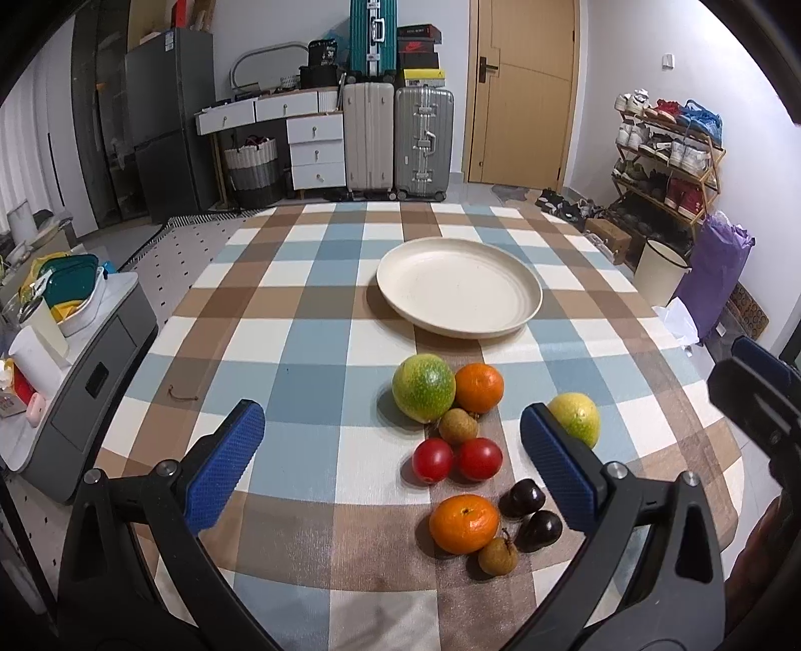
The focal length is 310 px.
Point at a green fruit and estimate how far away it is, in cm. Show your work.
Pixel: (424, 383)
Edge pixels: (401, 364), (447, 410)
Size in the image = sqrt((447 - 401)^2 + (410 - 364)^2) = 65 px
Real size ≈ 5.5 cm
Depth = focal length * real size / size in the image = 310 * 5.5 / 65 = 26.2 cm
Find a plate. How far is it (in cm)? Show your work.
Pixel: (454, 288)
Edge pixels: (377, 270), (539, 306)
Size in the image = sqrt((539 - 377)^2 + (306 - 270)^2) = 166 px
Real size ≈ 22.6 cm
Depth = focal length * real size / size in the image = 310 * 22.6 / 166 = 42.2 cm
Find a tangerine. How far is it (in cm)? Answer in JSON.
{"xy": [479, 383], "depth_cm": 25.7}
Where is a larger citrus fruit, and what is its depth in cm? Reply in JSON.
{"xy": [463, 523], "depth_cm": 16.1}
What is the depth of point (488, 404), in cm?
25.3
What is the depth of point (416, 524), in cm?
19.5
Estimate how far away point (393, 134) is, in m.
1.950
